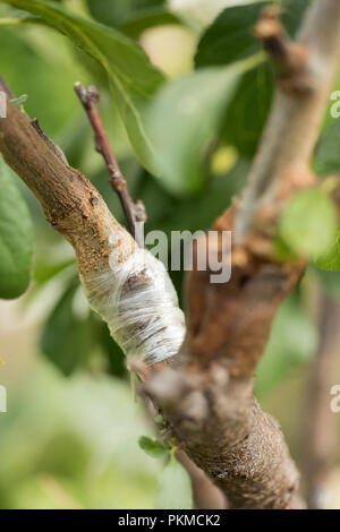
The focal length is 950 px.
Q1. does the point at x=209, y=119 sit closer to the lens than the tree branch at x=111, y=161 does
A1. Yes.

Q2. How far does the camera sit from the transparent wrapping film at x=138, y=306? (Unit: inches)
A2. Roughly 18.5 inches.

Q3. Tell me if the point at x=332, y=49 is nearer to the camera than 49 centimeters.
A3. Yes.

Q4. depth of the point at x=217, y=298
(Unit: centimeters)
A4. Roughly 36.6 centimeters.

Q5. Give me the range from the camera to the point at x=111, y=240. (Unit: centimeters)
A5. Roughly 47.5 centimeters.

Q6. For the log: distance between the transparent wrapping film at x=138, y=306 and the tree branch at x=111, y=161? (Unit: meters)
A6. Roughly 0.095 meters.

